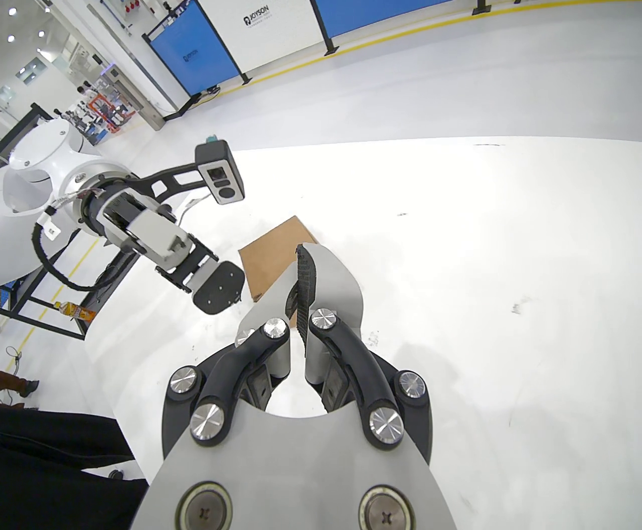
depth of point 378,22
Its depth is about 232 centimetres.
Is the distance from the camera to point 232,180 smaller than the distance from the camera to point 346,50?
yes
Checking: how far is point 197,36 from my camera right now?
Maybe 299 centimetres.
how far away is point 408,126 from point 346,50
Roughly 175 centimetres.
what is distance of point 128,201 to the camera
18 centimetres or so.
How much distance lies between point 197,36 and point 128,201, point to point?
They're about 420 centimetres apart.
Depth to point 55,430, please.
That's 61 centimetres.
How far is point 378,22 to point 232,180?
325 centimetres or so.
